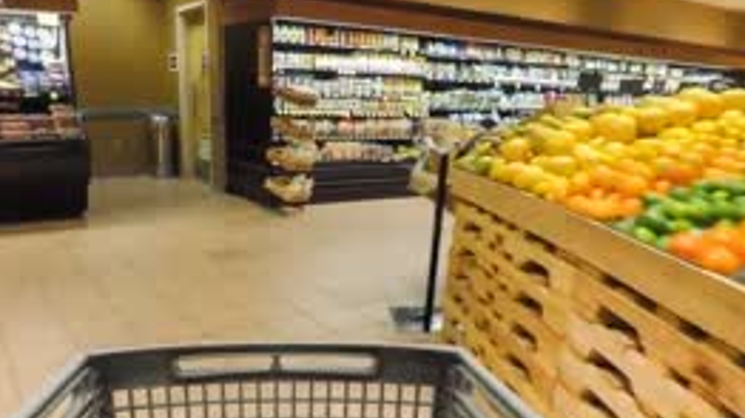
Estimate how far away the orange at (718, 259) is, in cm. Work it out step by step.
Edge pixels: (700, 253), (744, 267)
Actual size: about 9.6 cm
Size in the image = sqrt((744 - 700)^2 + (267 - 253)^2) = 46 px
Focal length: about 640 px
Depth = focal length * actual size / size in the image = 640 * 9.6 / 46 = 133.6 cm
